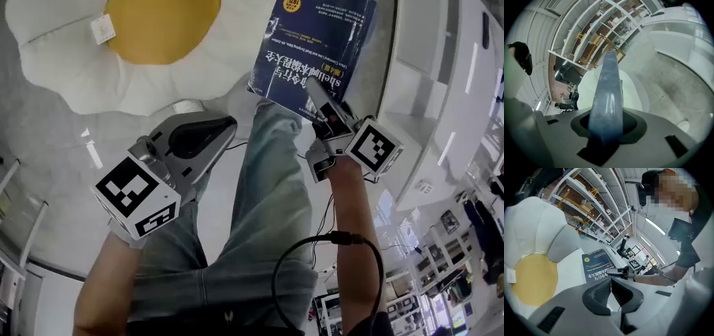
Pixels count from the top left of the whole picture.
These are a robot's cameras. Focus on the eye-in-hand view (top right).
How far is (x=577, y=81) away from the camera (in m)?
0.917

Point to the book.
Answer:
(606, 95)

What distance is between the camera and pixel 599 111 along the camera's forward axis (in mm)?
66

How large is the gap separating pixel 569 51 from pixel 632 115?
84.51 inches

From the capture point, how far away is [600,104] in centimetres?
6.9

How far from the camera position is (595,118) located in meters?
0.062

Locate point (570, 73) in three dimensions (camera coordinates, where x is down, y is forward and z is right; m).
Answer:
(-0.200, 0.839, -0.791)

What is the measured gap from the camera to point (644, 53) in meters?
0.648

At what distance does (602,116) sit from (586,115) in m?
0.024

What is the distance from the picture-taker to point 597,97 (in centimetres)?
7.4

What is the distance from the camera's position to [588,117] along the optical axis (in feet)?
0.216

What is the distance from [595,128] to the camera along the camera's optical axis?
54 mm

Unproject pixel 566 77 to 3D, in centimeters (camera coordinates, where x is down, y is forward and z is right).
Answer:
(-10.6, 75.8, -79.4)

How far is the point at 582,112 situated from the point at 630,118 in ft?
0.253
